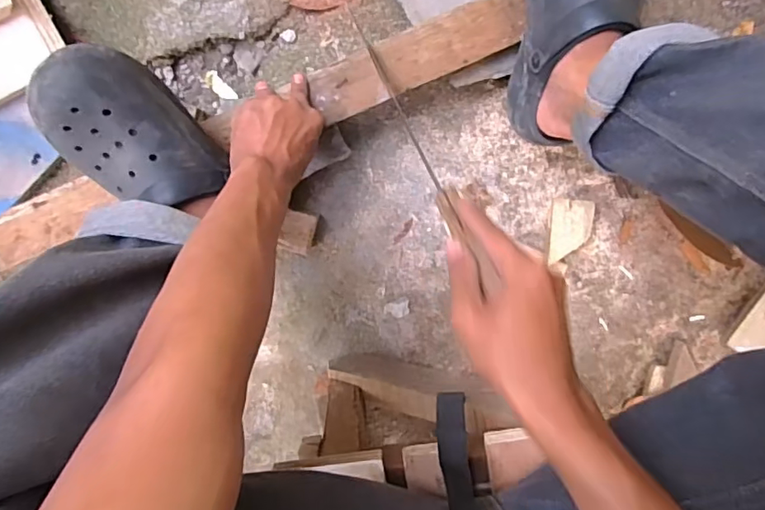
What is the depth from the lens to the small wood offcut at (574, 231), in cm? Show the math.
Opposite edges: (562, 197), (557, 263)
Physical size parallel to the image plane ~ 8.3 cm
Size in pixels = sqrt((562 - 557)**2 + (263 - 197)**2) = 66 px
Focal length ~ 540 px
Depth = focal length * physical size / size in pixels = 540 * 8.3 / 66 = 67.9 cm
